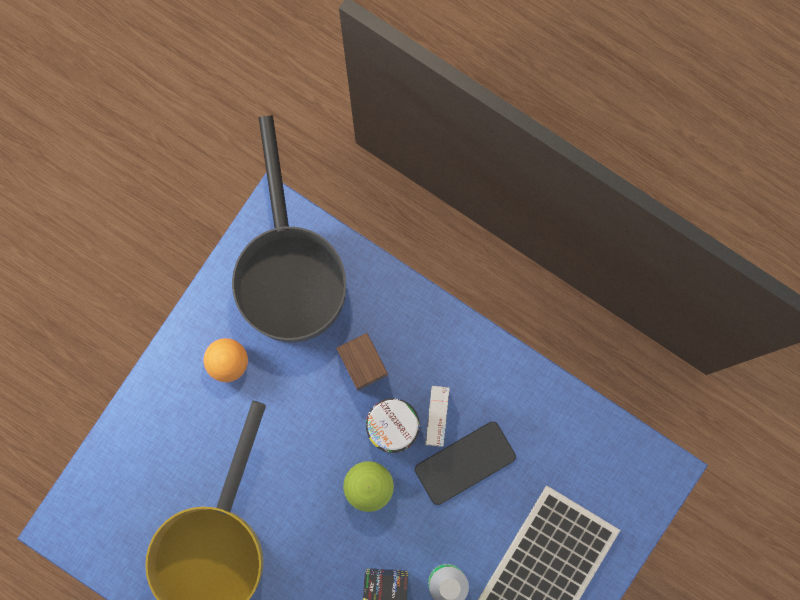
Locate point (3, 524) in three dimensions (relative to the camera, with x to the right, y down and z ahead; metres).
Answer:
(-0.776, 0.439, 4.036)

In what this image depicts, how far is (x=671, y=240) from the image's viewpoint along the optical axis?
299.7cm

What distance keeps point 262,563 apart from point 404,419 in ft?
1.006

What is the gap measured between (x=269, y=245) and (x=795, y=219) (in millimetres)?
1355

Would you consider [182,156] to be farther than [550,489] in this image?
Yes

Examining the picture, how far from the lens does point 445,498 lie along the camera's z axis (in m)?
3.124

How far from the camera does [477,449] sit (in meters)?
3.131

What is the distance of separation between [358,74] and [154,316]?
3.054 feet

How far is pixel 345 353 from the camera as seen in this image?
10.103 feet

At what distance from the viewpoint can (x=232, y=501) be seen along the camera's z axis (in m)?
3.040

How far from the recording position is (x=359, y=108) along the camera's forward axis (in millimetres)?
3661

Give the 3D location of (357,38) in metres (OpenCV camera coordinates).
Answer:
(-0.063, -0.388, 3.058)

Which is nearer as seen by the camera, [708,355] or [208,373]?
[208,373]

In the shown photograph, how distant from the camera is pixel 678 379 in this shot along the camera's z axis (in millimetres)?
4062

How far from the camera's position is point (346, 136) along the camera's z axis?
4.104 metres

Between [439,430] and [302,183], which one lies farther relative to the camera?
[302,183]

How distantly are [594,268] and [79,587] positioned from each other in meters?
1.201
